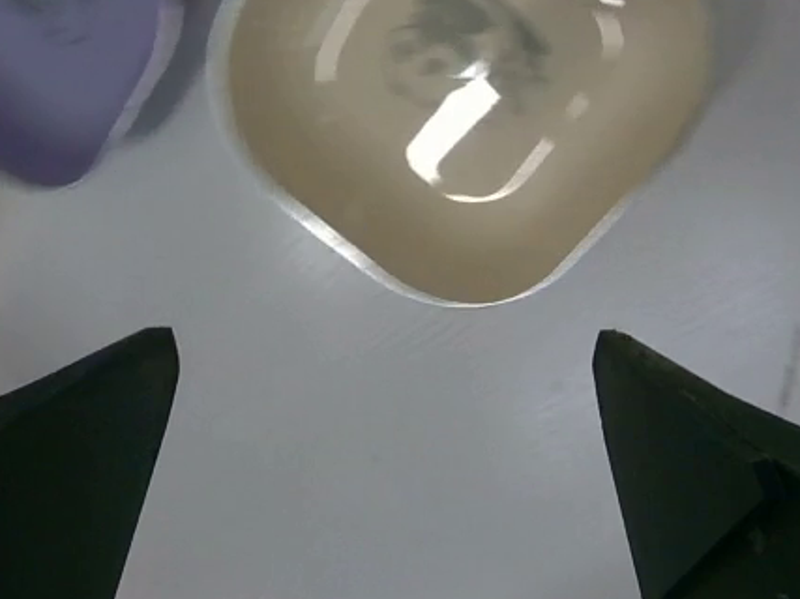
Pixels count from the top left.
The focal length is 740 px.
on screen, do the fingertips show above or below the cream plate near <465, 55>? Below.
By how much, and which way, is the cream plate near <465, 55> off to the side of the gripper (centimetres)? Right: 2.4 centimetres.
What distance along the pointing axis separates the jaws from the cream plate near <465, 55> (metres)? About 0.141 metres.
